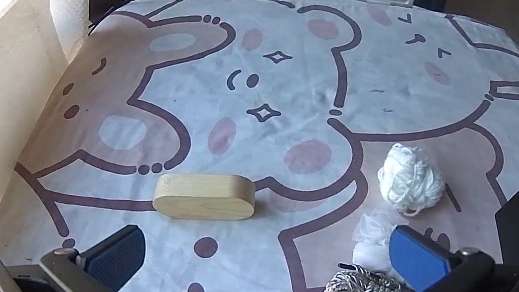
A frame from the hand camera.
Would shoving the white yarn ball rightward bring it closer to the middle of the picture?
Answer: no
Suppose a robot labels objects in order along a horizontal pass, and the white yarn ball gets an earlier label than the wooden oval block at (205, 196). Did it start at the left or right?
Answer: right
